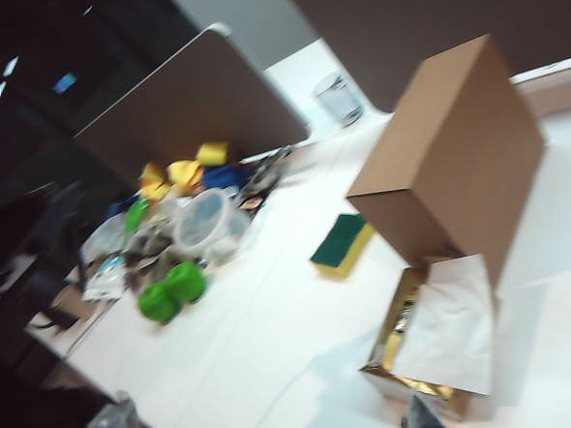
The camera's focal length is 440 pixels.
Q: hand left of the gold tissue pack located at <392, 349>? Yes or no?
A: yes
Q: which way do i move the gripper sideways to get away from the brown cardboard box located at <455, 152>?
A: left
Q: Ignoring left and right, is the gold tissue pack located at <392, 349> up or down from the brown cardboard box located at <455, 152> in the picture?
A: down
